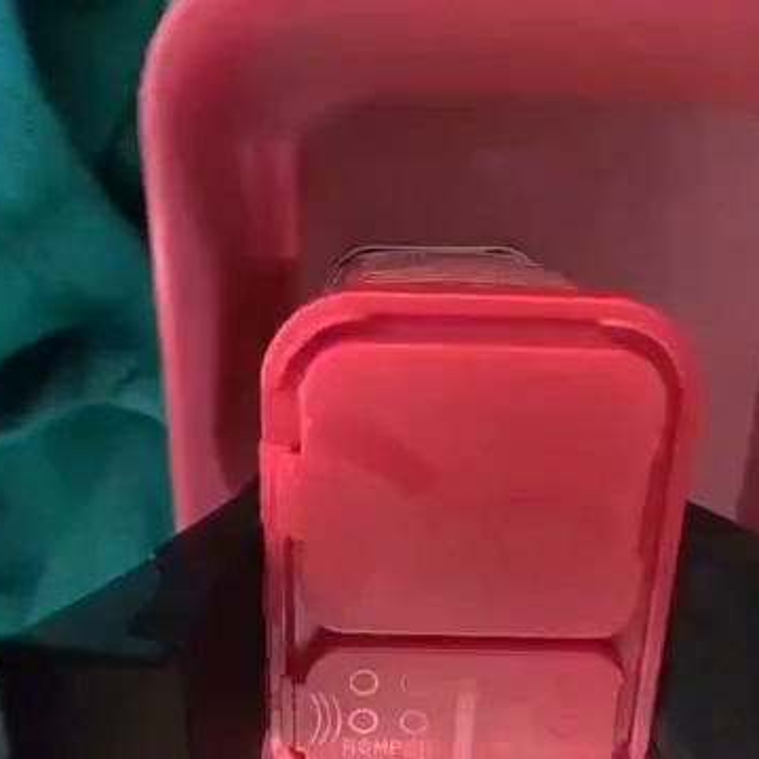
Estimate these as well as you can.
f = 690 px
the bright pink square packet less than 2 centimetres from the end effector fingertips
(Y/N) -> N
